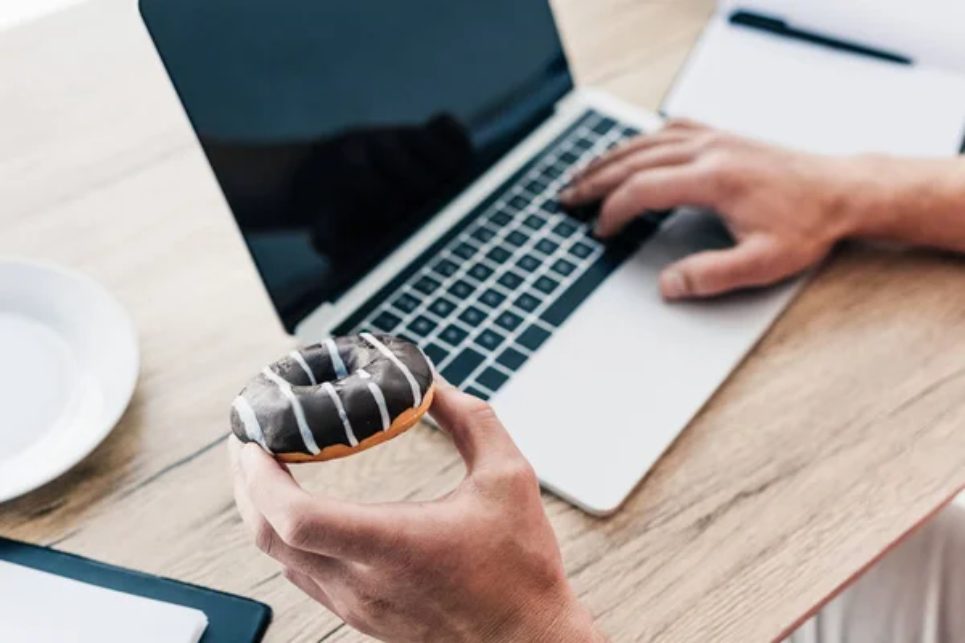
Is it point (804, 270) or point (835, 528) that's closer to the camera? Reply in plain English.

Of the two, point (804, 270) and point (835, 528), the one nearest the camera is point (835, 528).

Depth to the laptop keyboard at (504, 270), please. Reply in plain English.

The laptop keyboard at (504, 270) is at a depth of 98 cm.

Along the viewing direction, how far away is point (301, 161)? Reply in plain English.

Point (301, 161) is at a depth of 92 cm.

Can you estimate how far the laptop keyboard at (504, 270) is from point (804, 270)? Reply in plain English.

Point (804, 270) and the laptop keyboard at (504, 270) sit about 20 cm from each other.

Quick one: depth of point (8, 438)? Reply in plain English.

Point (8, 438) has a depth from the camera of 89 cm.

